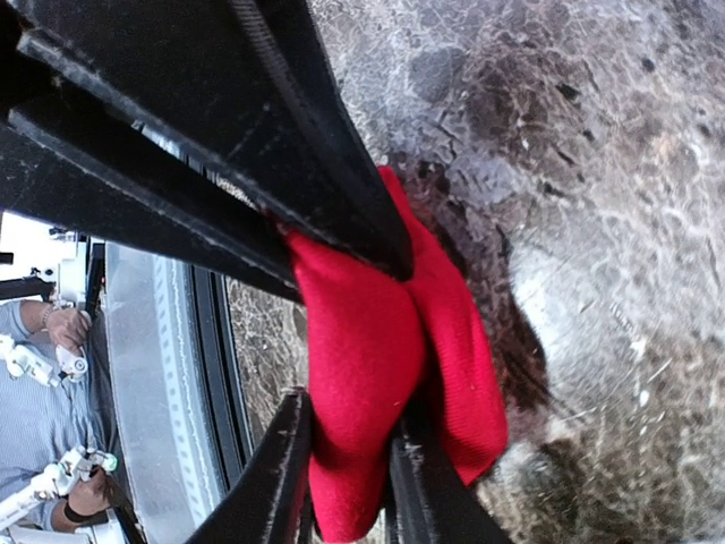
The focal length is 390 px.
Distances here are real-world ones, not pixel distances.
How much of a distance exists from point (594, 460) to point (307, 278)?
63mm

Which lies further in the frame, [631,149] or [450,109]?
[450,109]

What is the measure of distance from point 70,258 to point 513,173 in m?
0.96

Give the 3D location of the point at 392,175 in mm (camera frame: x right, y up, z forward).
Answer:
(10, 24, 94)

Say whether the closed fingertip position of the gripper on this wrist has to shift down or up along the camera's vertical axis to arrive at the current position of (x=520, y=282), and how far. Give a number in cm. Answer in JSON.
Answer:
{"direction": "up", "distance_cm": 2.8}

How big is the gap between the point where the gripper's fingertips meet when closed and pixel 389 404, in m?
0.01

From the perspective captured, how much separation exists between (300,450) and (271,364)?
0.08 m

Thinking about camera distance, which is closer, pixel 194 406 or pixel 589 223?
pixel 589 223

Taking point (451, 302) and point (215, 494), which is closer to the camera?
point (451, 302)

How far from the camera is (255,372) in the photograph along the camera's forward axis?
0.15 metres

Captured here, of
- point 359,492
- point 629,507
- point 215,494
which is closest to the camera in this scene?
point 629,507

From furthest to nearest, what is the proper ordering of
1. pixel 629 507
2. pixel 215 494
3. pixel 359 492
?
pixel 215 494 > pixel 359 492 > pixel 629 507

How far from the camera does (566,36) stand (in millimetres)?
60

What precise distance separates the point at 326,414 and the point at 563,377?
0.04 metres

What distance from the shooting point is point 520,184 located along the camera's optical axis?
71 mm

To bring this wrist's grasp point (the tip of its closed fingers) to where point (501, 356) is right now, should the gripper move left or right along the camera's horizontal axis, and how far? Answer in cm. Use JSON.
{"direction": "right", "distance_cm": 2.9}

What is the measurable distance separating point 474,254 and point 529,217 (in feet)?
0.05

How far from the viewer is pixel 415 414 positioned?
0.227ft

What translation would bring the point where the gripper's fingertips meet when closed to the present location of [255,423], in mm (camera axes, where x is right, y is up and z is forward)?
(-42, -34, 73)

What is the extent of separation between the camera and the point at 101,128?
0.04m

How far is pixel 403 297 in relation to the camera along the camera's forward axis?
0.07 meters

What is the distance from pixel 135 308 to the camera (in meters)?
0.34

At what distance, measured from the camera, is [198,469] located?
7.93 inches

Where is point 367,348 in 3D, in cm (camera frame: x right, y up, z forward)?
(0.3, -1.3, 6.8)

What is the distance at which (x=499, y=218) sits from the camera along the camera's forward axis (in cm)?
7.5

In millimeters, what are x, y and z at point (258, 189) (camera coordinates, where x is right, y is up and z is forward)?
(-12, 10, 47)
